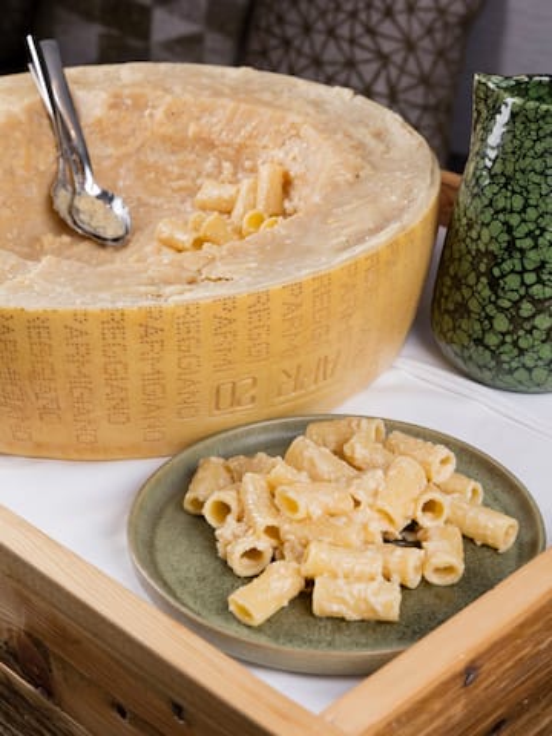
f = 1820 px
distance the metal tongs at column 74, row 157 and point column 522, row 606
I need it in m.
0.578
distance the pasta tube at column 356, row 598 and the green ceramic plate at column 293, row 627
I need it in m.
0.038
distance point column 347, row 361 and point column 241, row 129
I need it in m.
0.275
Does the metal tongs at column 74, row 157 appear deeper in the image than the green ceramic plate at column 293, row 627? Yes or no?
yes
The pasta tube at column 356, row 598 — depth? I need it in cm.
100.6
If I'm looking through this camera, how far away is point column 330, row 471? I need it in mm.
1090
